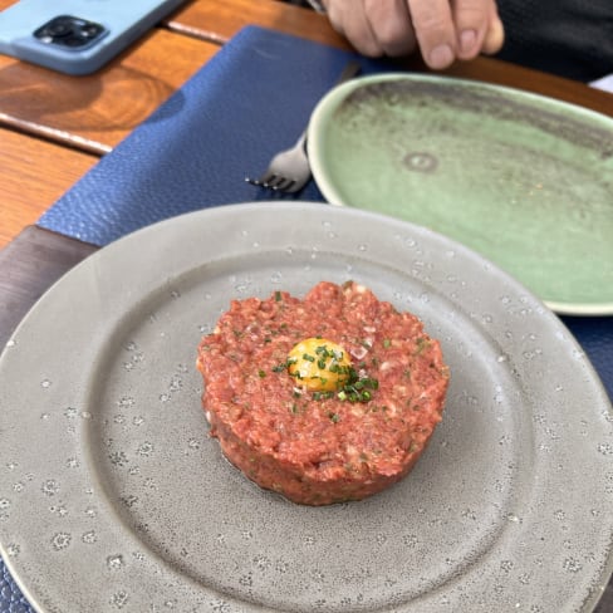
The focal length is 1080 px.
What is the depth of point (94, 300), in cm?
48.7
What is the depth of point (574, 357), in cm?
48.7
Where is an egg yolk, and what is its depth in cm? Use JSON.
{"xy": [319, 364], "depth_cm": 45.6}
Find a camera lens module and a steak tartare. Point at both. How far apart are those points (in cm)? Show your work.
Camera lens module: pixel (69, 32), depth: about 64.9 cm
Steak tartare: pixel (323, 392), depth: about 45.7 cm
Offset in the image plane: about 25.1 cm
Depth offset = 64.9 - 45.7 = 19.2 cm
Distance = sqrt(offset in the image plane^2 + depth offset^2) = sqrt(25.1^2 + 19.2^2) = 31.6 cm
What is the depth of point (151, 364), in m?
0.489
